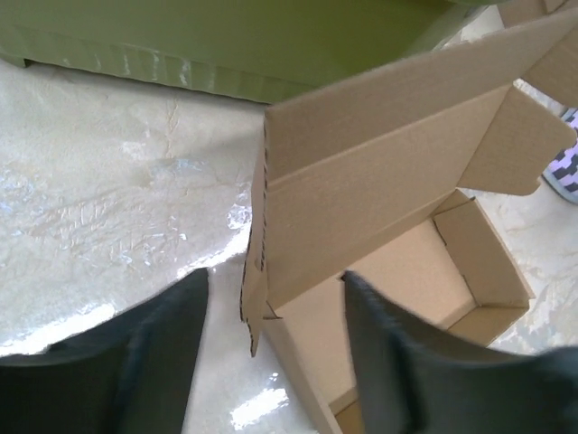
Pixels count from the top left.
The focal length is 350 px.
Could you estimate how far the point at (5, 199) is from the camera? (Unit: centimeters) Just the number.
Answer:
23.1
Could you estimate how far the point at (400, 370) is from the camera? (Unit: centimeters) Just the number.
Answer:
7.1
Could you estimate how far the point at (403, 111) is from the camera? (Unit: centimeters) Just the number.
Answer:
15.4
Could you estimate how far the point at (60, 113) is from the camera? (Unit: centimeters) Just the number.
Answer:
25.5
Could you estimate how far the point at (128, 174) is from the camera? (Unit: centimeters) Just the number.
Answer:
25.7
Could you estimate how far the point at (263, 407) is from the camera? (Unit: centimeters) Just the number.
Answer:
24.2
